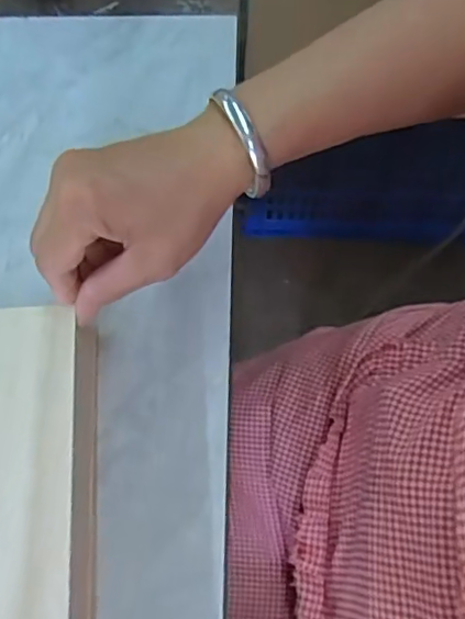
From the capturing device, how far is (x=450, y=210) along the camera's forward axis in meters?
1.052

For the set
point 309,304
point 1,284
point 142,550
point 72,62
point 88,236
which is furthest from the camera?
point 309,304

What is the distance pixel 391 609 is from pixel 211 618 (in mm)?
99

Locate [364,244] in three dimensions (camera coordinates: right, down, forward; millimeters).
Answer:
(239, -123, 1134)

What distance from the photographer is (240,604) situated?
0.493m

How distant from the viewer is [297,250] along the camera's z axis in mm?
1141

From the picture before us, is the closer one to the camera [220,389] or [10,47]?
[220,389]

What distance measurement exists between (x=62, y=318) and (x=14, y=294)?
0.284ft

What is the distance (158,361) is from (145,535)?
0.100 meters

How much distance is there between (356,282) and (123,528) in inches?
34.03

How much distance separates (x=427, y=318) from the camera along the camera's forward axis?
0.478 m

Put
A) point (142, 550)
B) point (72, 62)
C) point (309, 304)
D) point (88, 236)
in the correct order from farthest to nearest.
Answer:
point (309, 304) → point (72, 62) → point (142, 550) → point (88, 236)

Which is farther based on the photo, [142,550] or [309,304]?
[309,304]

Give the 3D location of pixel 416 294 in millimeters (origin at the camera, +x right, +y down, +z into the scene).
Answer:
(337, -32, 1159)

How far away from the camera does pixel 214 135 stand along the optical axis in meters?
0.302

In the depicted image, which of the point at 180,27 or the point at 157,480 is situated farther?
the point at 180,27

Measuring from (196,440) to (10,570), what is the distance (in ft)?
0.403

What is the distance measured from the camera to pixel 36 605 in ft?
0.964

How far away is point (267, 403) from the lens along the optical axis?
49.0cm

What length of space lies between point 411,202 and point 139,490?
822 mm

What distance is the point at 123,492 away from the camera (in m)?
0.368

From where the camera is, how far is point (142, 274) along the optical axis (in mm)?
319

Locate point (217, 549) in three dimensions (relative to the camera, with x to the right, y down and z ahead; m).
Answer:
(-0.010, 0.135, 0.364)
